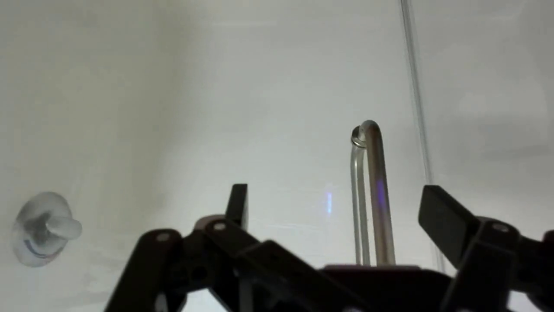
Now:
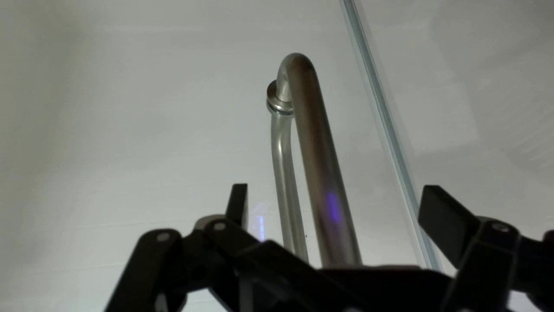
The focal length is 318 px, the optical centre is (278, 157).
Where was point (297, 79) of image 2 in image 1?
[371, 140]
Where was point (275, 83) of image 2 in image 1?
[357, 128]
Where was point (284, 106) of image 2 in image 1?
[360, 143]
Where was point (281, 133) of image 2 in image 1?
[357, 156]
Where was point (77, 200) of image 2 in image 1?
[191, 164]
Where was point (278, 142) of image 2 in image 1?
[355, 160]
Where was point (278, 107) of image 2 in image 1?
[357, 144]
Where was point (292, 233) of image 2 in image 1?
[358, 215]
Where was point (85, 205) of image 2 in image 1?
[196, 168]
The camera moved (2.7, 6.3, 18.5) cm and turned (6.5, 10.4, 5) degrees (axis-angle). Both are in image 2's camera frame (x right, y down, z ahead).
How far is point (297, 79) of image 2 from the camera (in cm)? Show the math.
Match in image 1: (371, 140)
Lens distortion: small
Without the rotation = (371, 140) rotated by (-6.5, -10.4, -5) degrees = (311, 171)
Disparity in y = 171 - 79 = 92 px
Pixels from centre = 171 - 157 = 14 px
Depth = (focal length * move down - pixels from centre * move ahead) / disparity = (318 * 6.3 - 14 * 18.5) / 92 = (2003.4 - 259) / 92 = 1744.4 / 92 = 19.0 cm
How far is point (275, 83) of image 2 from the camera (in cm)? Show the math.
Match in image 1: (357, 128)
Lens distortion: small
Without the rotation = (357, 128) rotated by (-6.5, -10.4, -5) degrees = (296, 160)
Disparity in y = 160 - 83 = 77 px
Pixels from centre = 160 - 157 = 3 px
Depth = (focal length * move down - pixels from centre * move ahead) / disparity = (318 * 6.3 - 3 * 18.5) / 77 = (2003.4 - 55.5) / 77 = 1947.9 / 77 = 25.3 cm
